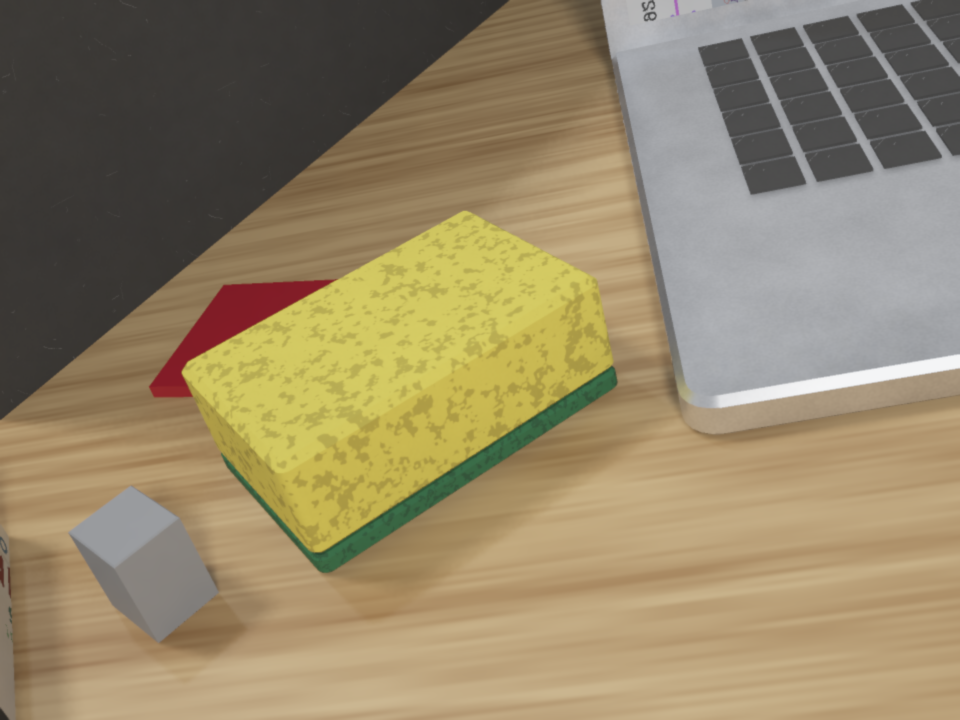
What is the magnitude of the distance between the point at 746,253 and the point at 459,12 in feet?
0.831

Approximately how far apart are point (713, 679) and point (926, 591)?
4.6 cm

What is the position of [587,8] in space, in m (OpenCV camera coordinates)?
(0.048, -0.157, 0.522)

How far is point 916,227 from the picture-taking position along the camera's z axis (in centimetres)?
30.9

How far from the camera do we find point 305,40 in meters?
0.444

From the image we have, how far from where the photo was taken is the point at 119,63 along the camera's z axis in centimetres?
37.5

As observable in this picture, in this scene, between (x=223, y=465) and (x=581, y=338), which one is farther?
(x=223, y=465)

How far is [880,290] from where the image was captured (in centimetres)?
29.1

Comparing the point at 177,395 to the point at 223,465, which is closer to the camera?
the point at 223,465

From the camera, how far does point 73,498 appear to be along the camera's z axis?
319 mm

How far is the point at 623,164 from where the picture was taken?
0.399 m

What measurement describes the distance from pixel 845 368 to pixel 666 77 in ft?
0.591

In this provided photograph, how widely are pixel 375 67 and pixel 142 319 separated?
6.14 inches

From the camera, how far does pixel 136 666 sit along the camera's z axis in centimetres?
26.4

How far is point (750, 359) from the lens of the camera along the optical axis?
0.281m

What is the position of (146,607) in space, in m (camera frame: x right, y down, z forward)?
(-0.075, 0.055, 0.262)

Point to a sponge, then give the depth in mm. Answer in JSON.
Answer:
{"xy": [402, 383], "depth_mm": 267}
